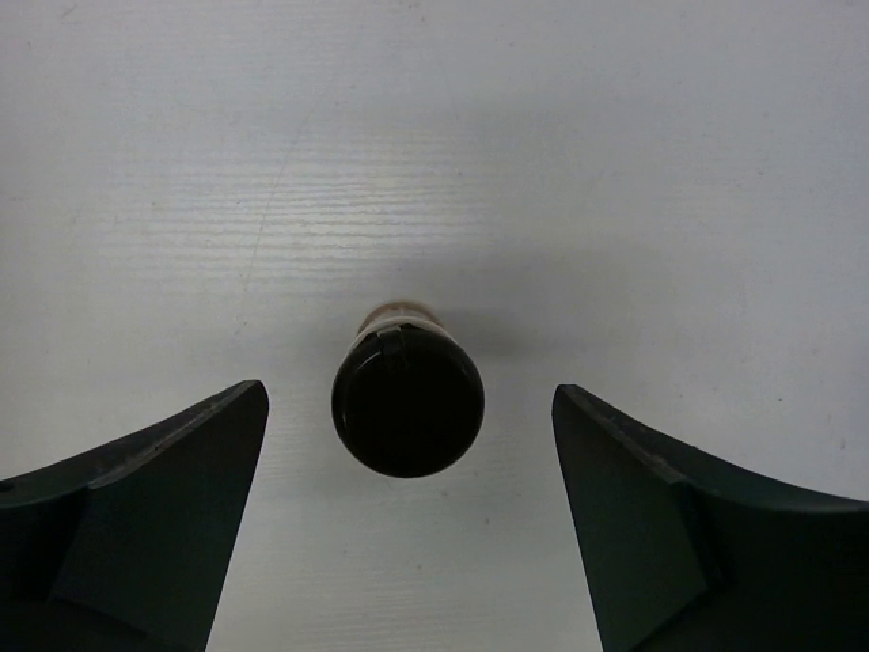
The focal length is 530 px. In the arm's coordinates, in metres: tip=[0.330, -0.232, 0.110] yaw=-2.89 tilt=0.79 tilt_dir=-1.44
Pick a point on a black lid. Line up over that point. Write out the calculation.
Black lid: pixel (409, 387)
Going straight down, the gripper lands at: (409, 395)
Offset right in the picture ≈ -0.002 m
Offset up in the picture ≈ 0.006 m
Picture right, in the arm's axes = (cos(yaw), sin(yaw)) = (cos(-2.89), sin(-2.89)) = (-0.969, -0.249)
Picture up, in the arm's axes = (-sin(yaw), cos(yaw)) = (0.249, -0.969)
Move = offset right · picture right + offset up · picture up = -0.002 · (-0.969, -0.249) + 0.006 · (0.249, -0.969) = (0.003, -0.005) m
Goal = tip + move = (0.330, -0.232) + (0.003, -0.005) = (0.333, -0.237) m
Length of the move = √(0.003² + (-0.005)²) = 0.006 m
Lined up before moving (within 0.02 m)? 0.006 < 0.02, so yes
